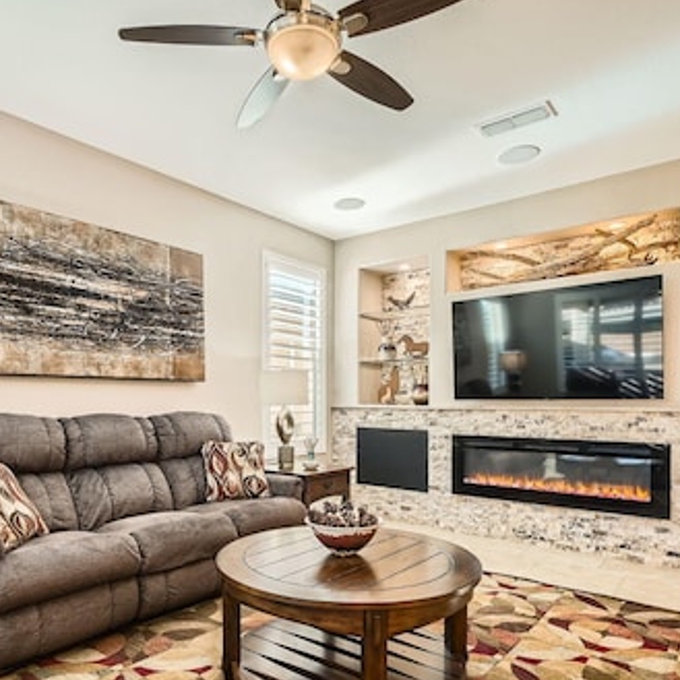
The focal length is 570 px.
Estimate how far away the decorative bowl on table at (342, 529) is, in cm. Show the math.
Opposite edges: (307, 525), (379, 525)
True size: about 30.1 cm
Apparent size = 379 - 307 = 72 px
Depth = focal length * true size / apparent size = 570 * 30.1 / 72 = 238.3 cm
